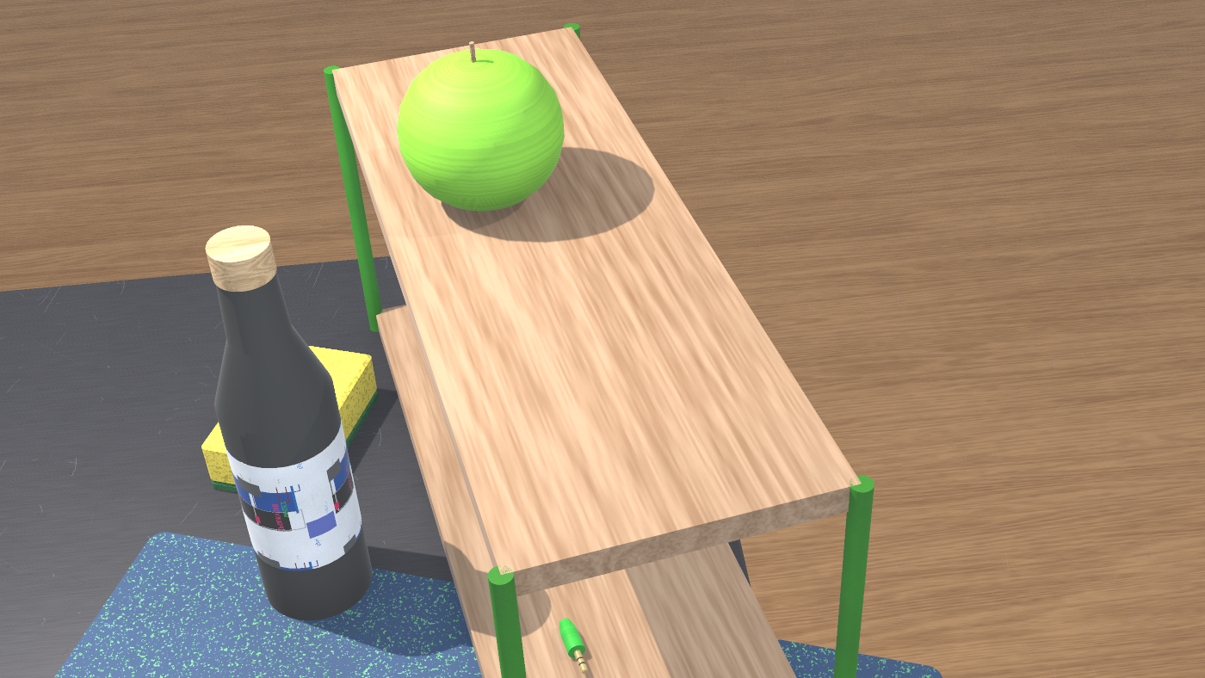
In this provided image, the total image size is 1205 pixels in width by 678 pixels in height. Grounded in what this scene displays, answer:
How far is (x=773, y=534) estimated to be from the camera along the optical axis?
2.10m

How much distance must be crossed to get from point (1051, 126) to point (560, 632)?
7.882 ft

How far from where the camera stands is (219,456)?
0.88 meters

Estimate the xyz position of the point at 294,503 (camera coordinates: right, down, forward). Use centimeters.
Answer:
(-15.7, 8.4, 76.1)

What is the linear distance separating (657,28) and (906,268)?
40.18 inches

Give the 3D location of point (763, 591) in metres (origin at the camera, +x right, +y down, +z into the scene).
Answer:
(0.219, 0.343, 2.024)

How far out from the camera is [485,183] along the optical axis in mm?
728

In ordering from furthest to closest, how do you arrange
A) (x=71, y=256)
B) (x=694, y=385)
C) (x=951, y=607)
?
(x=71, y=256) > (x=951, y=607) > (x=694, y=385)

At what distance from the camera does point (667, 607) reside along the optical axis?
0.79m

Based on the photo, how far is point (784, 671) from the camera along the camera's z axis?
2.483ft

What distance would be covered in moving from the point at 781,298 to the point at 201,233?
1084 millimetres

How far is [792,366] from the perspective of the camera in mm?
2393

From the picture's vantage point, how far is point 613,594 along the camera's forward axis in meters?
0.80

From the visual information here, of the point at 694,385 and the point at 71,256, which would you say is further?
the point at 71,256

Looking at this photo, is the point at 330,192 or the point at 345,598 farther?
the point at 330,192

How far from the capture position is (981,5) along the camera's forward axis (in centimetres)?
334.4

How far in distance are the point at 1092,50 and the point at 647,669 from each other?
272.0cm

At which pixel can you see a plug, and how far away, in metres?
[572, 643], 0.766 metres
